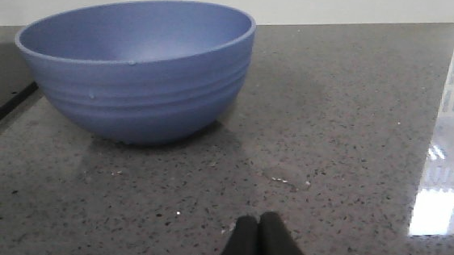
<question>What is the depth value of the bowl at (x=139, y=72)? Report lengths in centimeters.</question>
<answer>Approximately 20.5 cm.</answer>
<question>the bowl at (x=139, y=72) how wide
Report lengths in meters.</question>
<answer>I'd estimate 0.119 m.</answer>
